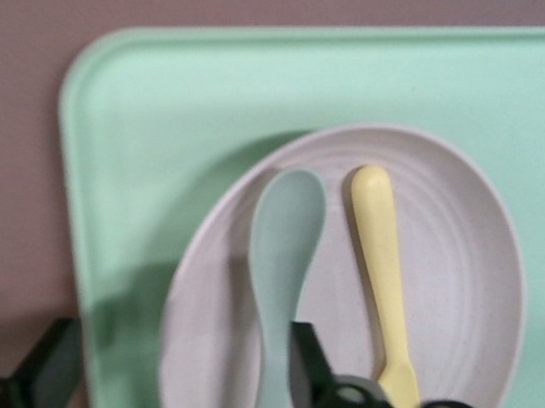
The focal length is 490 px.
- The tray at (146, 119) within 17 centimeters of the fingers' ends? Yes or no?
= yes
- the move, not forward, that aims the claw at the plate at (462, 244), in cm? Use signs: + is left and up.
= [-14.0, 1.8]
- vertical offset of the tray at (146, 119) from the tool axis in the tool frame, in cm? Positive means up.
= 8.2
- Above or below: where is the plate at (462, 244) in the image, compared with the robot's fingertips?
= above
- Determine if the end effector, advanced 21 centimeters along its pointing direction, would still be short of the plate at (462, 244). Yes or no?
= no
